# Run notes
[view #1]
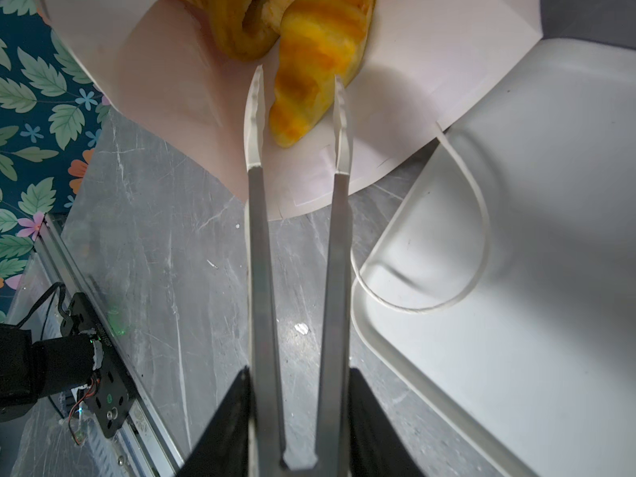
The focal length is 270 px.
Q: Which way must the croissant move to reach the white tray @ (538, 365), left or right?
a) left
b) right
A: b
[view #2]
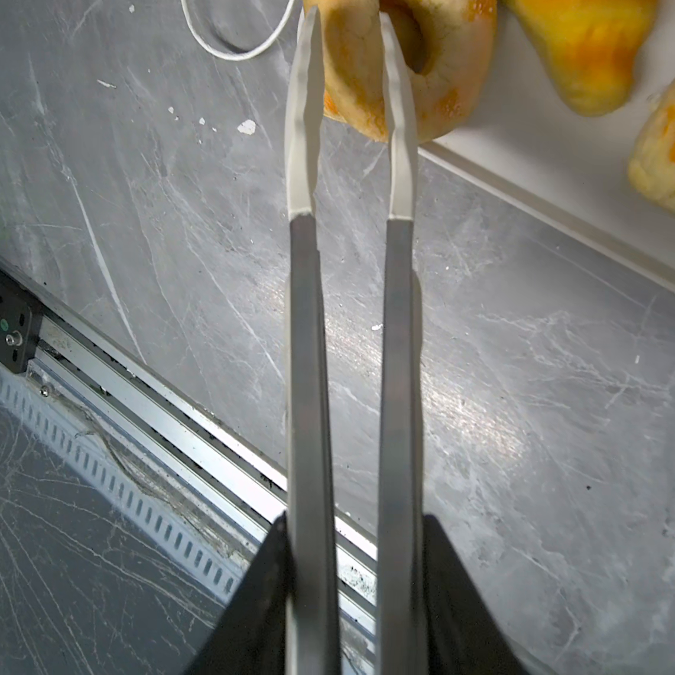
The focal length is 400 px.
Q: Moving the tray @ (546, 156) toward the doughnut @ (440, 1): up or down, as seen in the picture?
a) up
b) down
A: a
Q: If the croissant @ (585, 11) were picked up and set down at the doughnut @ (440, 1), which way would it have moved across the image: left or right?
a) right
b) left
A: b
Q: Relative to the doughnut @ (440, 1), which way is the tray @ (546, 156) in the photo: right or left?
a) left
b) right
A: b
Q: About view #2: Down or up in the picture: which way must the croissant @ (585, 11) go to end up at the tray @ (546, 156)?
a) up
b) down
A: b
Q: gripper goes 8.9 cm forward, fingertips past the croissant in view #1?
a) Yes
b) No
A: b
